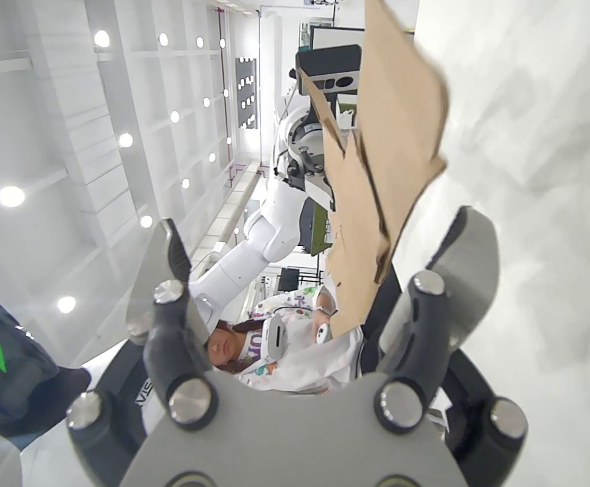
Q: From the camera's point of view, how much farther is pixel (x=253, y=147) than pixel (x=43, y=161), in metres? Use a full sentence.
A: The front-to-back separation from pixel (x=43, y=161) back to pixel (x=253, y=147) is 3.32 metres.
Q: 3.9 metres: is pixel (x=225, y=34) farther than that from the camera? True or false?
A: True
Q: how much deeper in the frame is pixel (x=90, y=151) than pixel (x=411, y=273)
I need it in metres. Use a full sentence.
A: In this image, pixel (x=90, y=151) is behind pixel (x=411, y=273) by roughly 3.69 metres.
Q: From this vantage point, how far off is pixel (x=13, y=217), in metres? Use a full sentence.
A: Looking through the camera, pixel (x=13, y=217) is about 3.58 metres away.
Q: Compute the depth of pixel (x=400, y=345) in camera coordinates. I need it in metres. Use a full sentence.
A: The camera sees pixel (x=400, y=345) at a depth of 0.08 metres.
